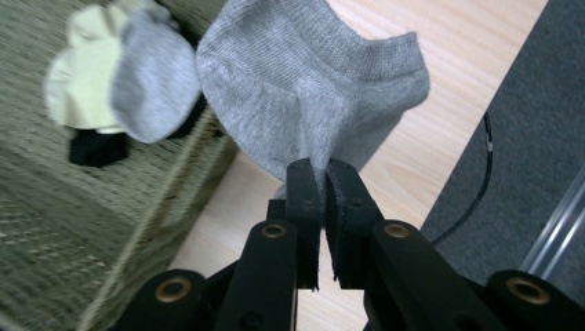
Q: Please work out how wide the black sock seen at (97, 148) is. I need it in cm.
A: about 3.0 centimeters
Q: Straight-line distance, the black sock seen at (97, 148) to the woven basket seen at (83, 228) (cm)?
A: about 9.3 centimeters
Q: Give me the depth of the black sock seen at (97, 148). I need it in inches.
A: about 10.3 inches
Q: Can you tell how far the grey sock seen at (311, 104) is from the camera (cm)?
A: about 12.4 centimeters
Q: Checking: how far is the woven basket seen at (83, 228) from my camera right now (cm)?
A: about 29.6 centimeters
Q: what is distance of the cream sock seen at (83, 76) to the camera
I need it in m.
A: about 0.265 meters
